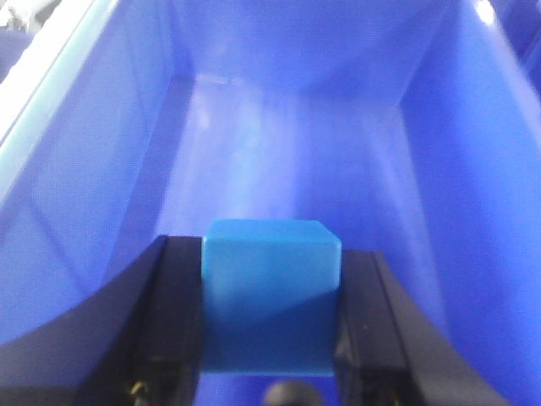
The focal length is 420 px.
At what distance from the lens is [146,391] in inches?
2.90

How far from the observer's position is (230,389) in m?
0.307

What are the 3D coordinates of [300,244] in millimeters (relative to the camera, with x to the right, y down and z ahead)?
(9, 14, 95)

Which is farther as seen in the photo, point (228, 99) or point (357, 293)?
point (228, 99)

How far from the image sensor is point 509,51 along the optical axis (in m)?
0.355

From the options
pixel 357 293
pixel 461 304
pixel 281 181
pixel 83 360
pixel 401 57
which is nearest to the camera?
pixel 83 360

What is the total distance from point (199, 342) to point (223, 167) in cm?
37.5

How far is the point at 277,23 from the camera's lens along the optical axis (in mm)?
474

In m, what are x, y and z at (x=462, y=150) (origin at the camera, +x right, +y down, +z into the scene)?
(0.189, -0.031, 0.391)

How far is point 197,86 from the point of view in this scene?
538mm

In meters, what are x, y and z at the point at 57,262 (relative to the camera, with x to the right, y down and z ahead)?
(-0.135, 0.053, 0.279)

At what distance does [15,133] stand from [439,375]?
0.242m

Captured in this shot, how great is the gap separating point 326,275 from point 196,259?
3.1 centimetres

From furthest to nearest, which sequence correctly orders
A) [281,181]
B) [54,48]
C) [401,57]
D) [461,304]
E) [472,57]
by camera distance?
[401,57]
[281,181]
[472,57]
[461,304]
[54,48]

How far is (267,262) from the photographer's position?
9.6 centimetres

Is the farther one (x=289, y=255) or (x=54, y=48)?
(x=54, y=48)

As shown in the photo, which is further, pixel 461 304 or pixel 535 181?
pixel 461 304

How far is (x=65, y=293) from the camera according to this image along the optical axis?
296 mm

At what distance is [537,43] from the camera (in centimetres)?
45.4

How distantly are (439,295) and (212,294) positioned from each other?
1.157 feet

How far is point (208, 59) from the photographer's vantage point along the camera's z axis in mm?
518

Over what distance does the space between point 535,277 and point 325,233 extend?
245 mm

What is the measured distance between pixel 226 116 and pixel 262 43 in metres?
0.096
